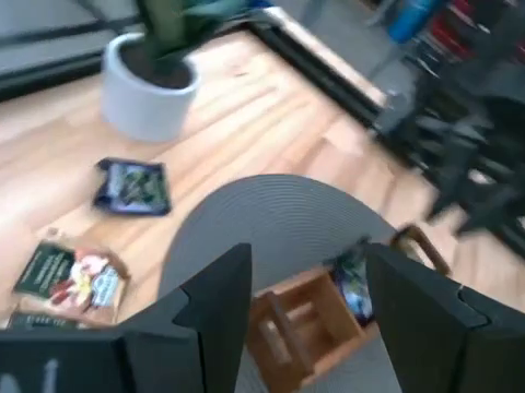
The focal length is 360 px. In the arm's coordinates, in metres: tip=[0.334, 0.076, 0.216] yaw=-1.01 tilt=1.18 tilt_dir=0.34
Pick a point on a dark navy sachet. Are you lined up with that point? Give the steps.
Dark navy sachet: pixel (135, 187)
Going straight down, the gripper lands: below the picture
Error right in the picture ≈ -0.065 m
Error up in the picture ≈ 0.191 m
Picture right, in the arm's axes = (cos(yaw), sin(yaw)) = (cos(-1.01), sin(-1.01)) = (0.532, -0.847)
Picture up, in the arm's axes = (-sin(yaw), cos(yaw)) = (0.847, 0.532)
Move = error right × picture right + error up × picture up = -0.065 × (0.532, -0.847) + 0.191 × (0.847, 0.532) = (0.127, 0.157) m
New position = tip + move = (0.334, 0.076) + (0.127, 0.157) = (0.461, 0.233) m
Distance to move = √(0.127² + 0.157²) = 0.202 m
Lined up (within 0.02 m)? 0.202 ≥ 0.02, so no
